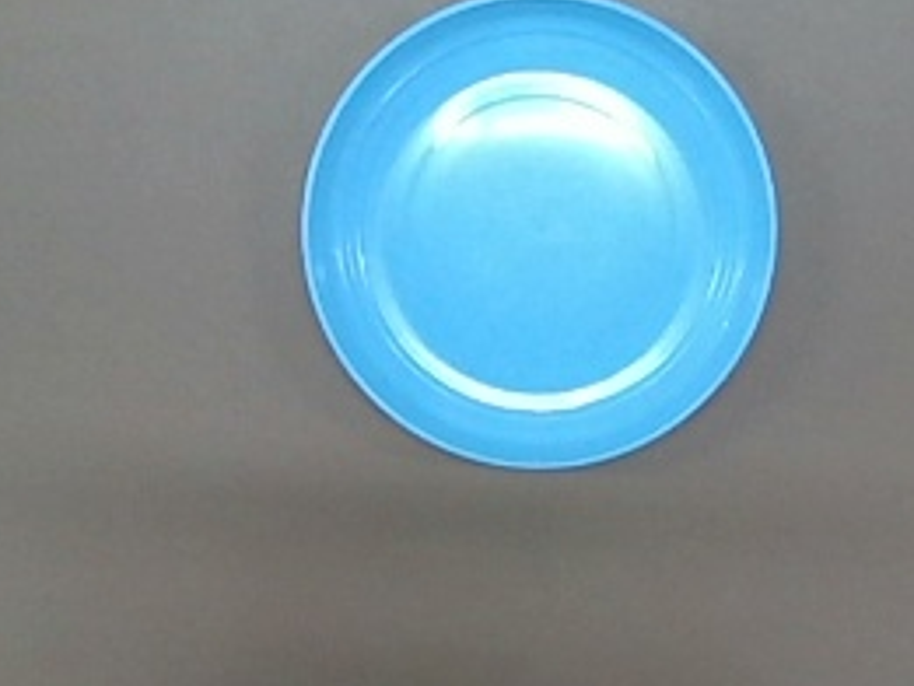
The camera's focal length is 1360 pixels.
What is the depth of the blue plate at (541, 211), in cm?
56.8
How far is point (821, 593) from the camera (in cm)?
62.2
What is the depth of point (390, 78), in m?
0.560
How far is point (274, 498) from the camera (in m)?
0.611
